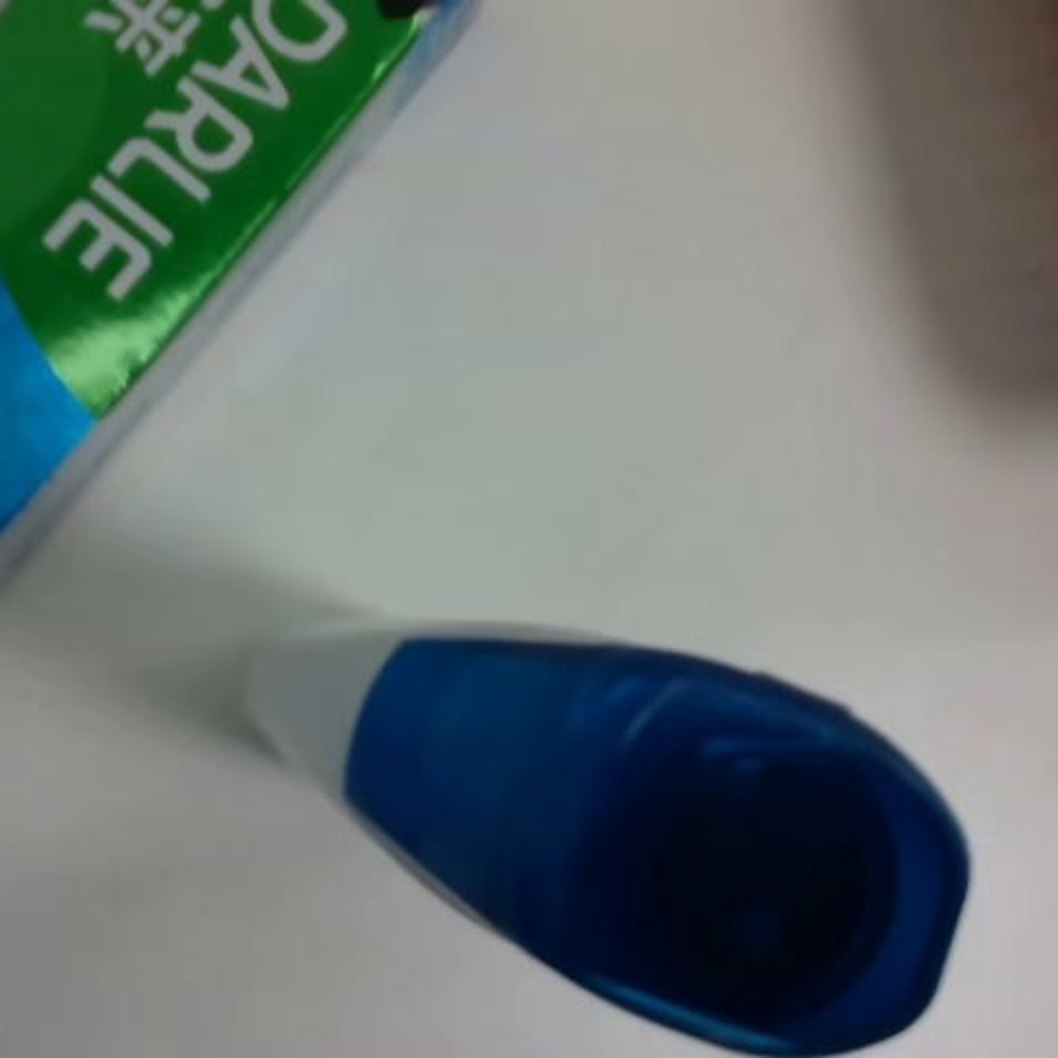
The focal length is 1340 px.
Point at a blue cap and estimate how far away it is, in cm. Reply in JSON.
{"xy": [660, 829], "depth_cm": 11.2}
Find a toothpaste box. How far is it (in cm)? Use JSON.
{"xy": [20, 307], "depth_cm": 22.1}
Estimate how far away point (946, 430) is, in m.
0.31
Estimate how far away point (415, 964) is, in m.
0.27
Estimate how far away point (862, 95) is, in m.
0.31
